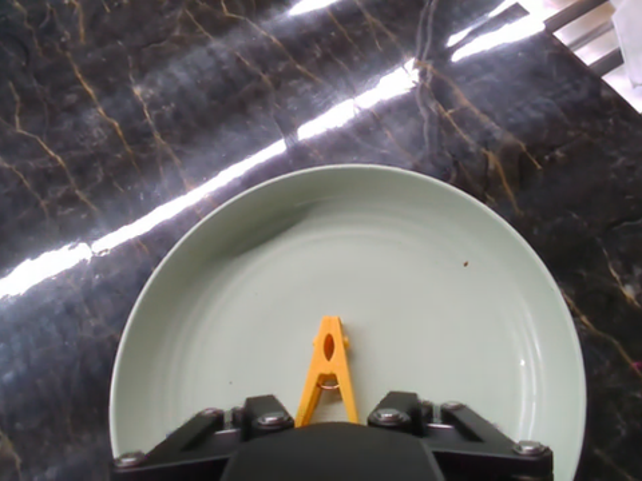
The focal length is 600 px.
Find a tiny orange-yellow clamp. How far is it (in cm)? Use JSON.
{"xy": [329, 362], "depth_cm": 27.0}
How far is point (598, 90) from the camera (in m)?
0.33
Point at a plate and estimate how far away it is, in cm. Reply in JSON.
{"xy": [359, 242], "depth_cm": 30.1}
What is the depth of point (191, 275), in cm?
29.3
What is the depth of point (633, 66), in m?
0.33
